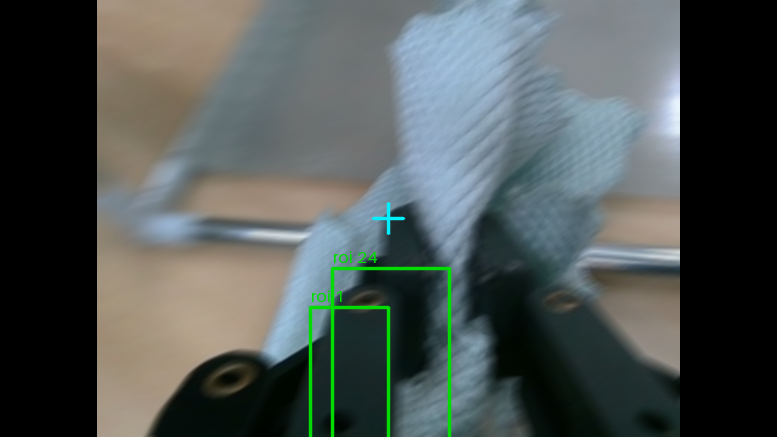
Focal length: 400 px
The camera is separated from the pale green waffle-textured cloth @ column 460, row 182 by 8.3 cm.
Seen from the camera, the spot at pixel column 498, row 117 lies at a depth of 8.1 cm.
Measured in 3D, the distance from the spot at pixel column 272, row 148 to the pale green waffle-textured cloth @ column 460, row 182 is 9.9 cm.
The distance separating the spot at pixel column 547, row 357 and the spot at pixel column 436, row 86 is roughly 5.7 cm.
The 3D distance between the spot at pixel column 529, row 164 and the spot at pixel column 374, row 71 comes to 10.0 cm.
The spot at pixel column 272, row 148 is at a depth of 15.9 cm.
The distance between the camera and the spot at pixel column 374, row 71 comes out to 17.5 cm.
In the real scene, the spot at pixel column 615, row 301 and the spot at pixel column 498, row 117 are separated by 6.4 cm, point to point.
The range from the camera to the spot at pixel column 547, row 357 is 6.0 cm.
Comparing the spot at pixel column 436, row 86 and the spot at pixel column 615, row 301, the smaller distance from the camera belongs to the spot at pixel column 436, row 86.
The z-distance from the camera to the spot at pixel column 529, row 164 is 10.1 cm.
